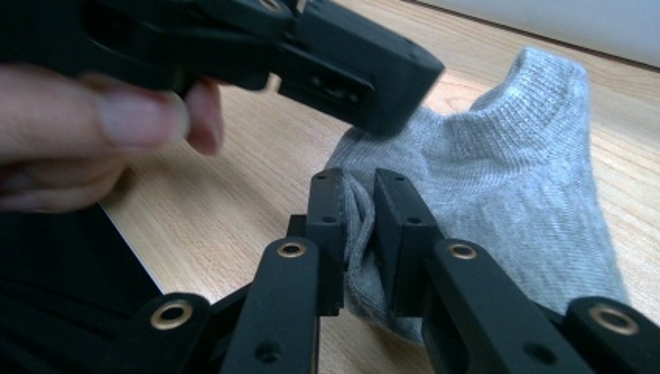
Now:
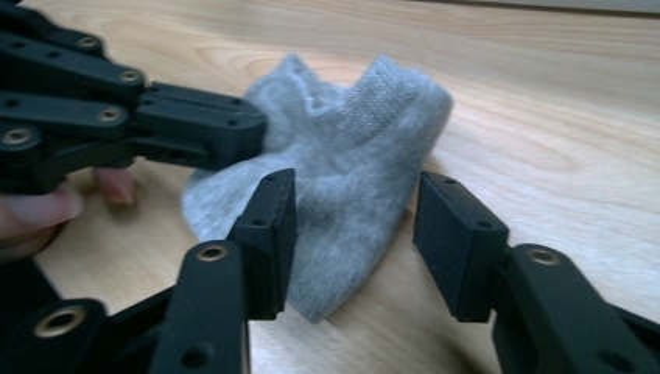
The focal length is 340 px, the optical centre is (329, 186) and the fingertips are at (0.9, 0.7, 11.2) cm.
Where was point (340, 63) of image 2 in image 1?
[469, 83]
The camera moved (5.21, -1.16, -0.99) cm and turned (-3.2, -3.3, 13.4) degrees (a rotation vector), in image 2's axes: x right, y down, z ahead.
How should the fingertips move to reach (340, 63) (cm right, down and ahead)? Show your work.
Same point in image 1: (469, 83)
Lens distortion: small
Corrected for the turn = (469, 83) rotated by (3.2, 3.3, -13.4) degrees = (464, 26)
Disparity in x = 464 - 340 = 124 px
Pixels from centre = 464 - 329 = 135 px
Depth = (focal length * move right - pixels from centre * move ahead) / disparity = (340 * 5.21 - 135 * (-0.99)) / 124 = (1771.4 - (-133.65)) / 124 = 1905.05 / 124 = 15.4 cm
Right of the camera = (x - centre x) * depth / focal length = (340 - 329) * 15.4 / 340 = 0.5 cm
Down from the camera = (y - centre y) * depth / focal length = (63 - 186) * 15.4 / 340 = -5.6 cm
From the fingertips = (right, down, depth) - fingertips = (0.5, -5.6, 15.4) - (0.9, 0.7, 11.2) = (-0.4, -6.3, 4.2) cm
Would the fingertips close on that exact spot? no
